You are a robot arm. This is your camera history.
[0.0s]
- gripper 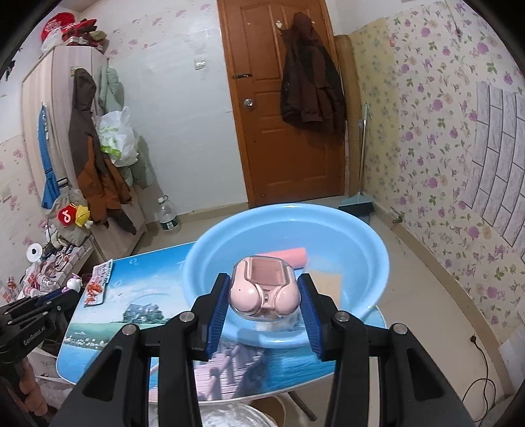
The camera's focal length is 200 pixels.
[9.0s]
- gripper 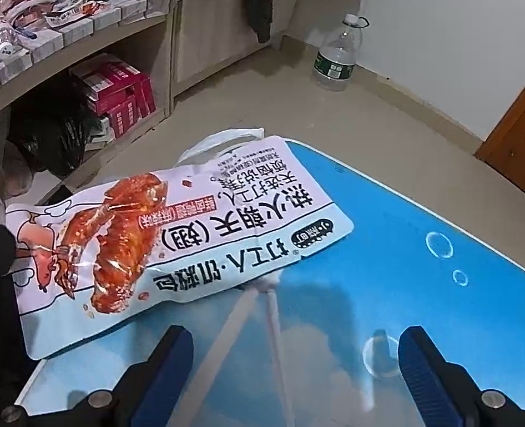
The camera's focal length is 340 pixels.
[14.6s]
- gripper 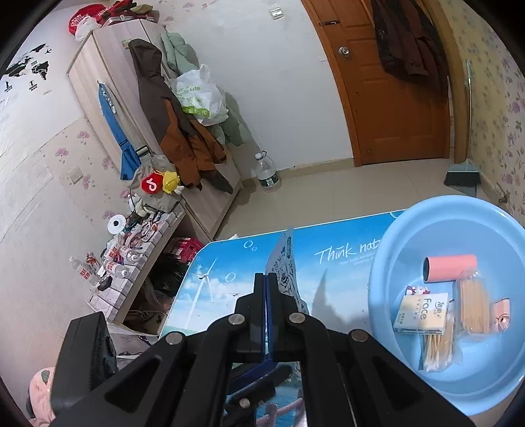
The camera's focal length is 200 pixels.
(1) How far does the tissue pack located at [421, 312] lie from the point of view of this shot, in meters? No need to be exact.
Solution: 0.15 m
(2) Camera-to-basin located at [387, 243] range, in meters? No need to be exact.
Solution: 0.18 m
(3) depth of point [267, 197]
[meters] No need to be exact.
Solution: 1.57 m
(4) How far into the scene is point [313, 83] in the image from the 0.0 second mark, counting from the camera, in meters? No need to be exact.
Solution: 1.10 m
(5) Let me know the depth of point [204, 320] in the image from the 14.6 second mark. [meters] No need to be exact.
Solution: 0.30 m
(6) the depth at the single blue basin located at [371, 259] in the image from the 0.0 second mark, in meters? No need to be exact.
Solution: 0.22 m
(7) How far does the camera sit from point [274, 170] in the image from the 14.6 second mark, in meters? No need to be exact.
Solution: 1.58 m
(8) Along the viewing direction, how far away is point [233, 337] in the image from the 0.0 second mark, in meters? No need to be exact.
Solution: 0.15 m
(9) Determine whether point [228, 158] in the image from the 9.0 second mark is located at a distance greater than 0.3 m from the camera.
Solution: no
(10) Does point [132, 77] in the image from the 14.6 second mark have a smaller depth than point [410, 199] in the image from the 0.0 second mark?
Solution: yes
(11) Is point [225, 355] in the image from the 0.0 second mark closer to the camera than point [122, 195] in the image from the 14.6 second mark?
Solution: yes
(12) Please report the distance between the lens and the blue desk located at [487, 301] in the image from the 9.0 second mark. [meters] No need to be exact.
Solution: 0.16 m
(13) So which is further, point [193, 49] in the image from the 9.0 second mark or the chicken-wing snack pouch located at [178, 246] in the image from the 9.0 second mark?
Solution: point [193, 49] in the image from the 9.0 second mark
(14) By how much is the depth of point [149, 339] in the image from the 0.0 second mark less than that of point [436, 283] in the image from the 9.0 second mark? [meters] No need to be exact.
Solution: 0.10 m
